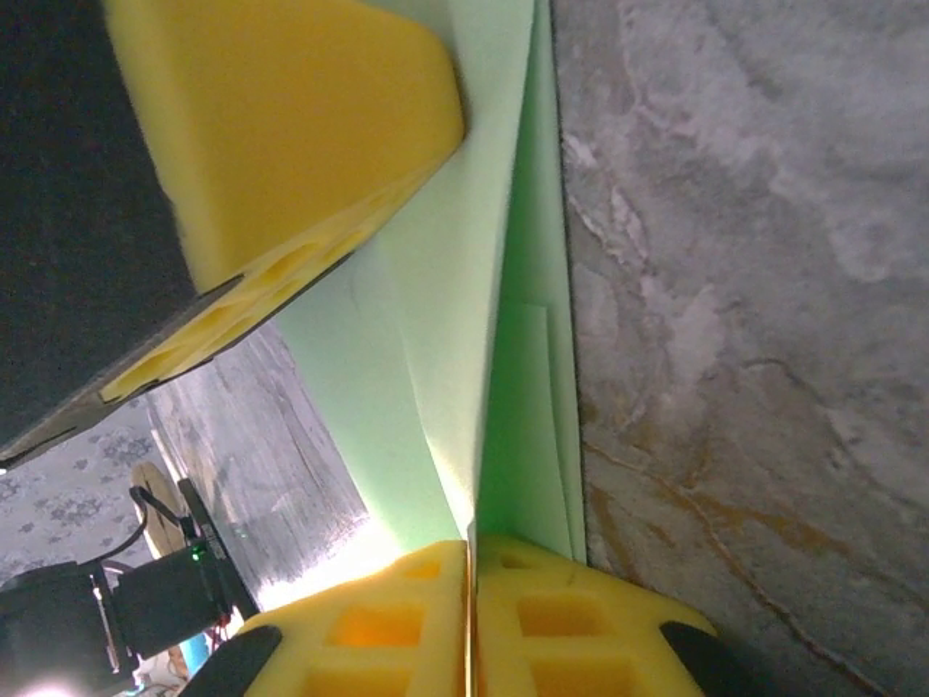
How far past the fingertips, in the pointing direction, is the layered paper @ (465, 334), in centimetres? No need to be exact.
1cm
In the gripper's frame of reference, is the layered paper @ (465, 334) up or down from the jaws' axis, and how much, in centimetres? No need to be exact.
up: 4cm
